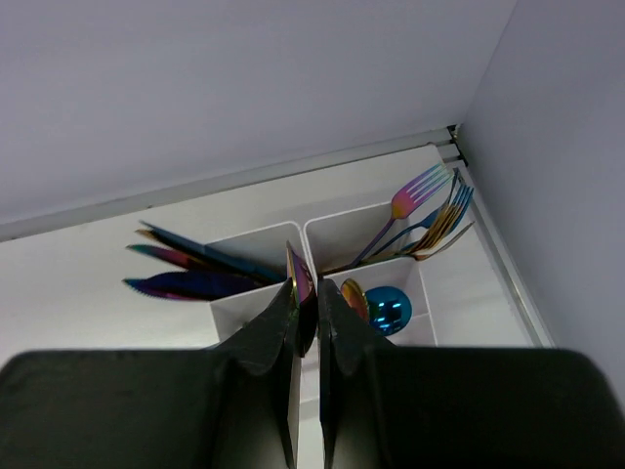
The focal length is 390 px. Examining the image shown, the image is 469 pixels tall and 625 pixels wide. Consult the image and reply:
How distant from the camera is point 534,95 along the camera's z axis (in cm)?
40.6

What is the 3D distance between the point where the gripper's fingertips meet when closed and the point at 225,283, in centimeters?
20.6

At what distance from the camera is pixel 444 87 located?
0.488 metres

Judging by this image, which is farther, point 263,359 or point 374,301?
point 374,301

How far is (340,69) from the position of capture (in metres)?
0.427

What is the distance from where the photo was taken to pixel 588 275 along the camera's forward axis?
386 mm

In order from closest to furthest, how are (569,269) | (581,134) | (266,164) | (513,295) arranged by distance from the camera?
1. (581,134)
2. (569,269)
3. (513,295)
4. (266,164)

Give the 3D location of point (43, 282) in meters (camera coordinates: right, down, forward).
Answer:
(-0.331, 0.062, 0.474)

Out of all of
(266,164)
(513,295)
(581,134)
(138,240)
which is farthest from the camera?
(266,164)

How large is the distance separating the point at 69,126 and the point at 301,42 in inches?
10.34

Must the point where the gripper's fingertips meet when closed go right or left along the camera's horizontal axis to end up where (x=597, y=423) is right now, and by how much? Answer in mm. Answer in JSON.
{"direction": "right", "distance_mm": 22}

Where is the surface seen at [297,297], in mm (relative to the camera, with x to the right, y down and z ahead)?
(-4, 21, 125)

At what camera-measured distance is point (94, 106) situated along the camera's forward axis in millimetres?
396

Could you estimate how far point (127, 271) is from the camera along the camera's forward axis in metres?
0.476

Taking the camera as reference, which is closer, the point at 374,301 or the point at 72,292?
the point at 374,301

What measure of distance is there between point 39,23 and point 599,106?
0.481 metres

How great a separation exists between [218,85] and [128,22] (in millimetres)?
102

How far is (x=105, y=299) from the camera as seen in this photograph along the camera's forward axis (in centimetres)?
46.2

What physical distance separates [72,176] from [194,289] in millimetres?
289

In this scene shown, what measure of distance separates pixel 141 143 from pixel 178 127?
0.164ft

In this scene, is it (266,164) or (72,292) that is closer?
(72,292)

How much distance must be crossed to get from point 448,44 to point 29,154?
490 millimetres

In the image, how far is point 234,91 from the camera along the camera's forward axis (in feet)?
1.379

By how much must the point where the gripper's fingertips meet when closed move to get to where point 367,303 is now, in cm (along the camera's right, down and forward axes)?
(4.7, 3.6, 16.2)

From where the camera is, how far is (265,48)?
38.2 centimetres

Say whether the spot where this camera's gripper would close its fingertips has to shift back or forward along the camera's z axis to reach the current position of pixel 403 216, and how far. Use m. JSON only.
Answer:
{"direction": "forward", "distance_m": 0.184}

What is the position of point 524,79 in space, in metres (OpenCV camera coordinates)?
(0.234, -0.166, 0.413)
